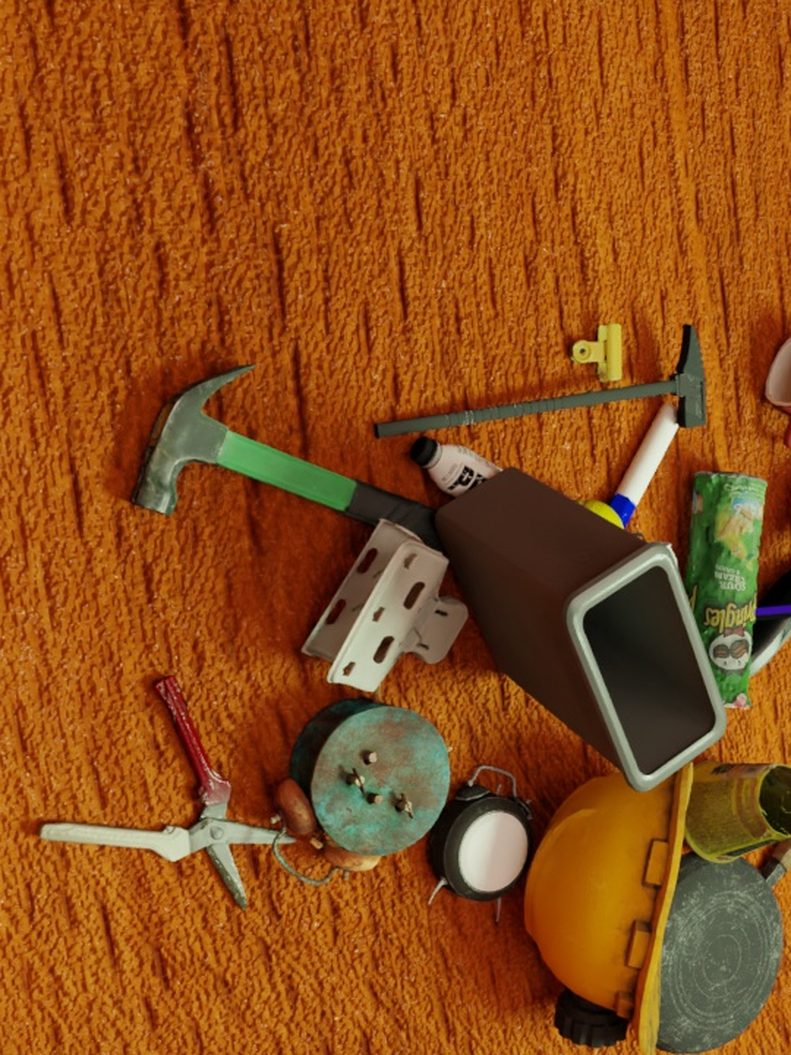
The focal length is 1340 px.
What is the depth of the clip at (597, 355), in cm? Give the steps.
Edge pixels: (604, 324), (604, 383)
Actual size across the view: about 5.3 cm
Size in pixels = 383 - 324 = 59 px
Distance = focal length * actual size / size in pixels = 1340 * 5.3 / 59 = 120.4 cm
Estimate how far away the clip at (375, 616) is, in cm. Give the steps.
Edge pixels: (417, 536), (328, 682)
Actual size across the view: about 13.7 cm
Size in pixels = sqrt((417 - 328)^2 + (682 - 536)^2) = 171 px
Distance = focal length * actual size / size in pixels = 1340 * 13.7 / 171 = 107.4 cm
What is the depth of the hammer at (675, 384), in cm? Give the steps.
Edge pixels: (375, 426), (705, 415)
Actual size across the view: about 28.9 cm
Size in pixels = sqrt((705 - 375)^2 + (426 - 415)^2) = 330 px
Distance = focal length * actual size / size in pixels = 1340 * 28.9 / 330 = 117.4 cm
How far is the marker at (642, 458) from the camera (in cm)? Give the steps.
Edge pixels: (675, 405), (618, 515)
Actual size across the view: about 11.5 cm
Size in pixels = sqrt((675 - 618)^2 + (515 - 405)^2) = 124 px
Distance = focal length * actual size / size in pixels = 1340 * 11.5 / 124 = 124.3 cm
